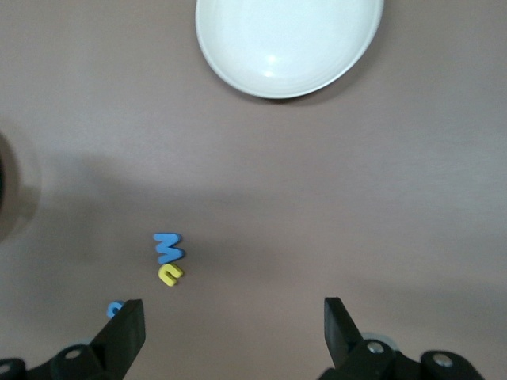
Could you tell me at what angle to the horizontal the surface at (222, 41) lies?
28 degrees
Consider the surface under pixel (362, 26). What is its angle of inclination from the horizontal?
31 degrees
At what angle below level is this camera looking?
78 degrees
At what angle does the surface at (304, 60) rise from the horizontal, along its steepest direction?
8 degrees
